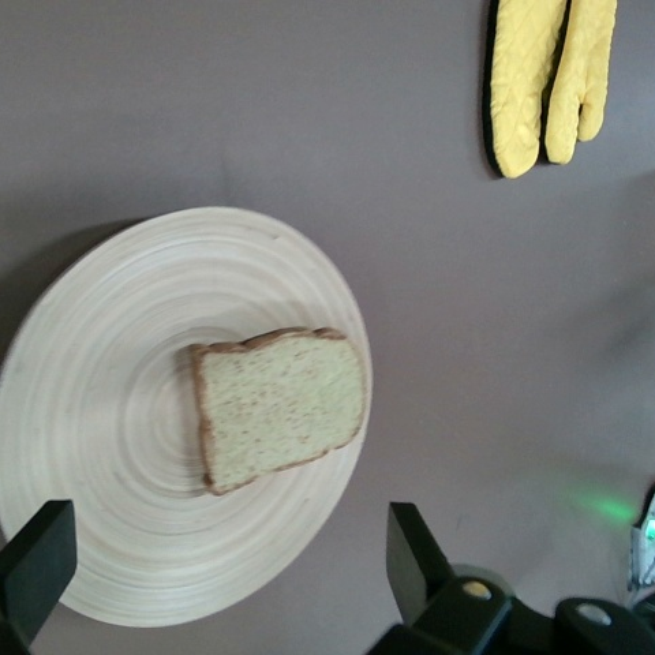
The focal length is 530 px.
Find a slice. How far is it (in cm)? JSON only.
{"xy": [283, 392], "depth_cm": 40.7}
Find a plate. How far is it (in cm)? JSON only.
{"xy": [92, 426], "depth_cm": 34.0}
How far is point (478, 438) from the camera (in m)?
0.656
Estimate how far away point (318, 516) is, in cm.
45.1
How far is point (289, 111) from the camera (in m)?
0.421
